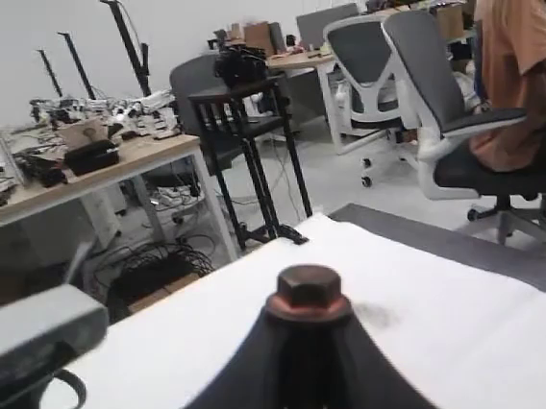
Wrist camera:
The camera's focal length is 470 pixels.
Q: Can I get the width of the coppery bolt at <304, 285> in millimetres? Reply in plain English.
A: For the coppery bolt at <304, 285>, the width is 14mm.
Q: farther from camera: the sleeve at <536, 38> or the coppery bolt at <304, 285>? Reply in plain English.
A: Of the sleeve at <536, 38> and the coppery bolt at <304, 285>, the one with the larger depth is the sleeve.
